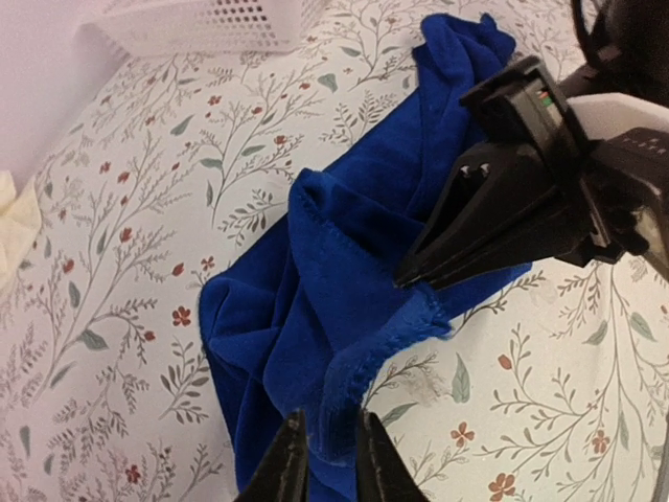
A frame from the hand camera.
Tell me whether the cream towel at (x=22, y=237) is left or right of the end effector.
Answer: left
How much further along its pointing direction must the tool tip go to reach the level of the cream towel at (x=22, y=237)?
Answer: 20.5 cm
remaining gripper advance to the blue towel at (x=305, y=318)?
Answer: 10.2 cm
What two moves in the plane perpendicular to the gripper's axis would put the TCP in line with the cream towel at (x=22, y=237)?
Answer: 34.3 cm left, then 3.0 cm down
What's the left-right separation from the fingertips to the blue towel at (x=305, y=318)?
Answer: 1.6 cm left
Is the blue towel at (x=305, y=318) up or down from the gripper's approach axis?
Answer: down
